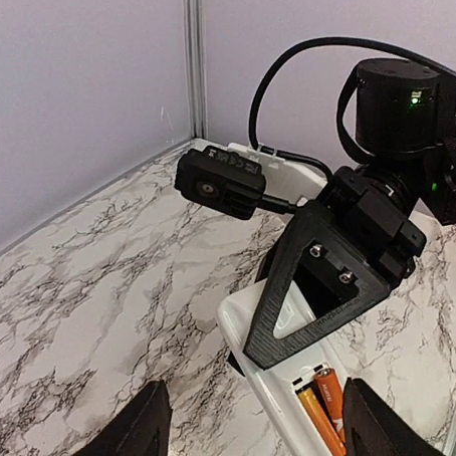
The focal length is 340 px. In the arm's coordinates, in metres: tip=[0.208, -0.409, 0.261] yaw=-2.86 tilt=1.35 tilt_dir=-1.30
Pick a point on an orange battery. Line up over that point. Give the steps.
Orange battery: at (309, 401)
Spot straight below the gripper: below the picture
Error right in the picture ~ 0.030 m
Error up in the picture ~ 0.024 m
Picture right, in the arm's axes = (cos(yaw), sin(yaw)) = (cos(-2.86), sin(-2.86)) = (-0.961, -0.278)
Picture up, in the arm's axes = (-sin(yaw), cos(yaw)) = (0.278, -0.961)
Move = error right * picture right + error up * picture up = 0.030 * (-0.961, -0.278) + 0.024 * (0.278, -0.961) = (-0.022, -0.031) m
New position = tip + move = (0.208, -0.409) + (-0.022, -0.031) = (0.186, -0.440) m
Length of the move = sqrt((-0.022)**2 + (-0.031)**2) = 0.038 m
Lined up before the move (within 0.02 m)? 0.038 >= 0.02, so no
